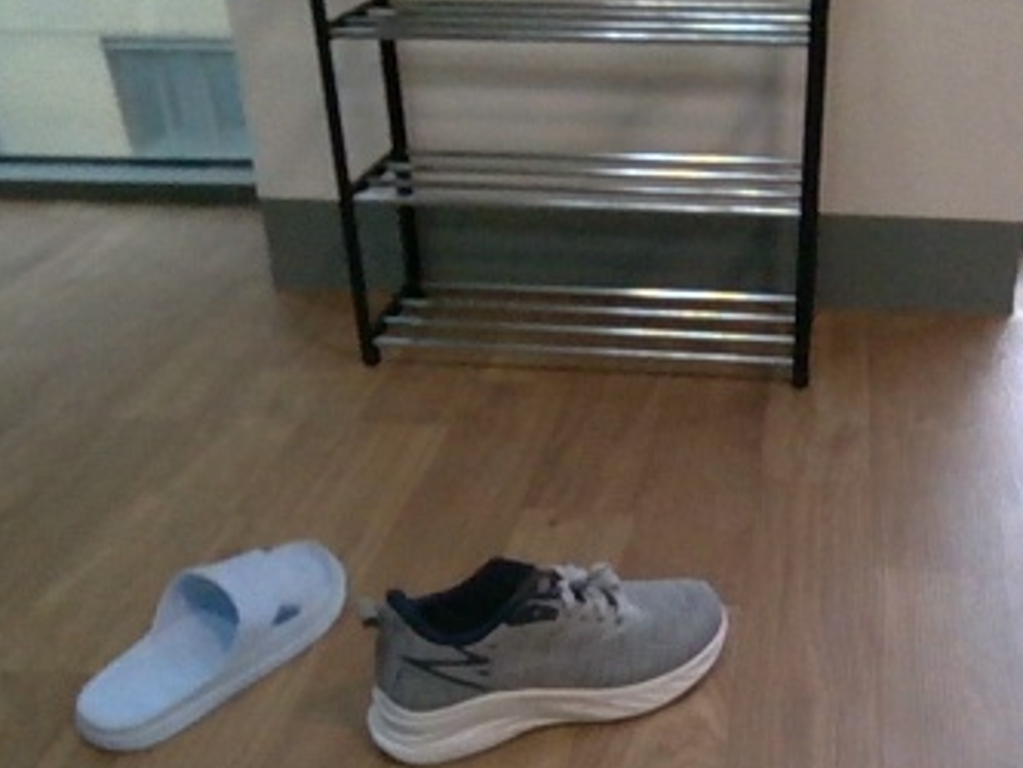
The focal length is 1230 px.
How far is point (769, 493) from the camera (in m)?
1.161
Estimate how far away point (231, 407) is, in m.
1.308
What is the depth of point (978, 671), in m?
0.931
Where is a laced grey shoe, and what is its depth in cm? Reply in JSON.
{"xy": [493, 658], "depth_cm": 83.4}
